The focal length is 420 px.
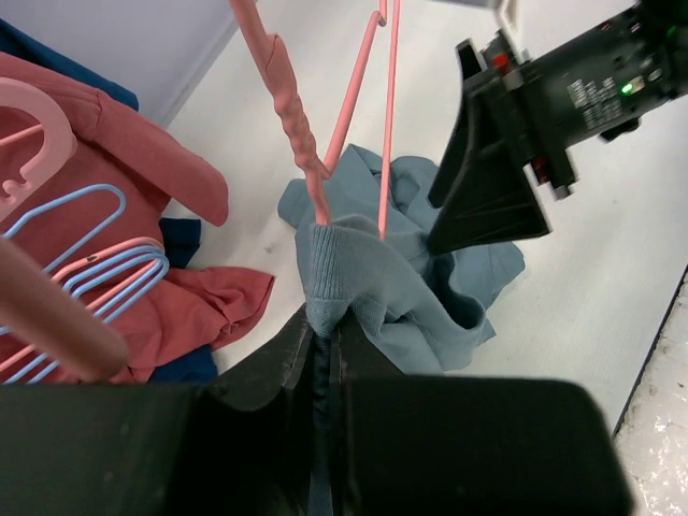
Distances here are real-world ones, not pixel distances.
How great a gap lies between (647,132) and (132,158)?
1.910ft

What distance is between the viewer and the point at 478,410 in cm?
3.3

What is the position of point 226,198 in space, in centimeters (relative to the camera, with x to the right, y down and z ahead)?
(-13.4, -7.8, 49.4)

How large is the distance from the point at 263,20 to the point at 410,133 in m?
0.323

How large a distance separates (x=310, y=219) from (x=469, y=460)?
20.41 inches

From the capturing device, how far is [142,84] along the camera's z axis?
0.608 metres

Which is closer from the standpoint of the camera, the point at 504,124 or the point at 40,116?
the point at 504,124

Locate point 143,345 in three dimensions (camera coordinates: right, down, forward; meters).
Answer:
(-0.230, 0.095, 0.490)

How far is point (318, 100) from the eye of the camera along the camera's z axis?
0.606 m

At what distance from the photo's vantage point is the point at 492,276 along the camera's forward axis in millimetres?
473

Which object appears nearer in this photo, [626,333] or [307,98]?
[626,333]

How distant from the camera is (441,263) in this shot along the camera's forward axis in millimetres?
303

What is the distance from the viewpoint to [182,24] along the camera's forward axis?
2.026ft

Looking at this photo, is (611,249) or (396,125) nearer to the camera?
(611,249)

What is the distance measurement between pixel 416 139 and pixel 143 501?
0.571 metres

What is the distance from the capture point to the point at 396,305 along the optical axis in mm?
153

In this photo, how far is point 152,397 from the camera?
3.7cm

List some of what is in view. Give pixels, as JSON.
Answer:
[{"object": "thin pale pink hanger", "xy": [388, 129]}]
